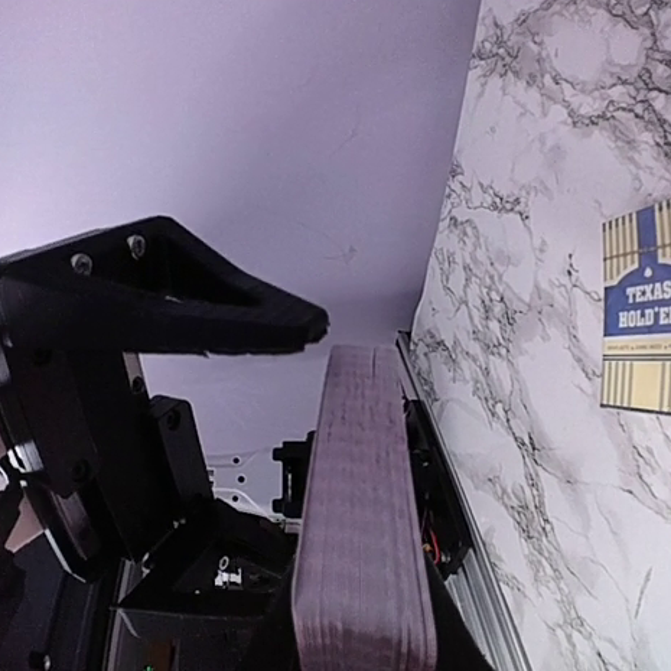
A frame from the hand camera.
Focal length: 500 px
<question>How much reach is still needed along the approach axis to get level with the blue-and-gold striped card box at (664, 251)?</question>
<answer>Roughly 11.0 cm</answer>
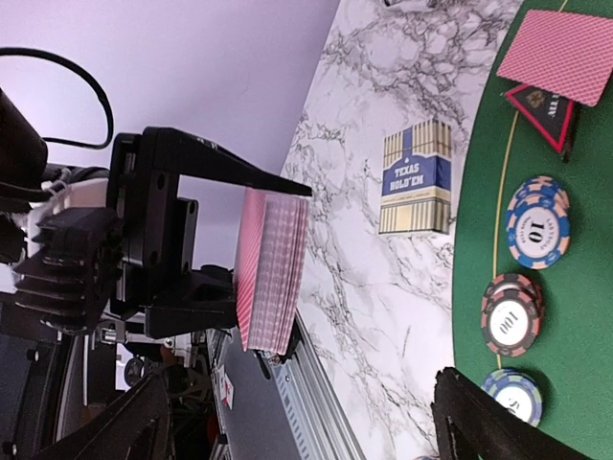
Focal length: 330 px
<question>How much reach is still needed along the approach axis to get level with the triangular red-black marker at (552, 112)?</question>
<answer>Roughly 10.0 cm</answer>
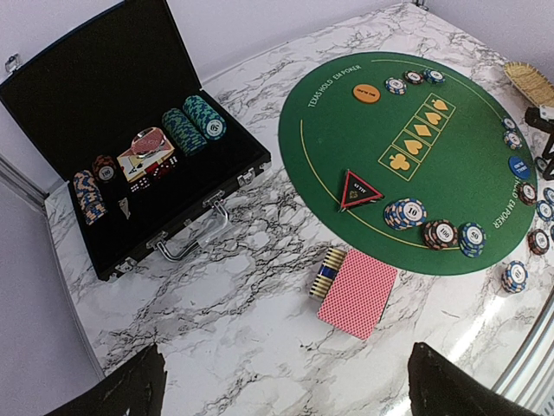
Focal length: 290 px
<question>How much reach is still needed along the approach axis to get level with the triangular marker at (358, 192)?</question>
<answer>Roughly 30.3 cm</answer>
